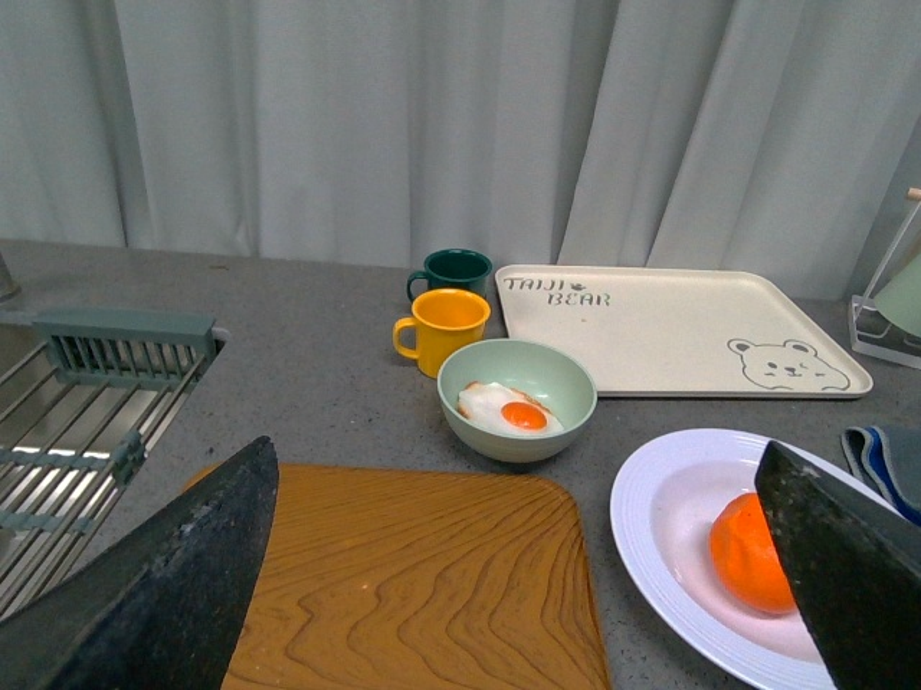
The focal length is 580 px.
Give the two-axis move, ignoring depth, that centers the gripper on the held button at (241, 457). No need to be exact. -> I can't tell, because I don't see any held button.
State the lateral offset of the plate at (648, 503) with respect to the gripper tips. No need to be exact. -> Something like 128 millimetres to the right.
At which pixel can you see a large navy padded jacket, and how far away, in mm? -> No large navy padded jacket in view, so I can't say.
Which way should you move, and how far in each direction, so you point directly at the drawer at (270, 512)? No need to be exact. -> No drawer in view, so I can't say.
